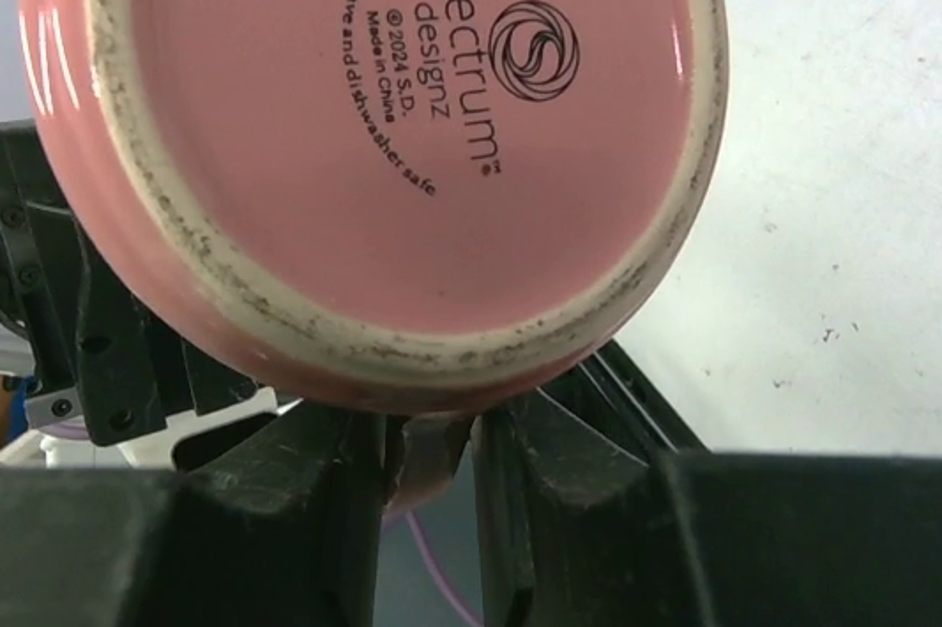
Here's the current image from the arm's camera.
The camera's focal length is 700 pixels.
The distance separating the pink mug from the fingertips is eight centimetres.
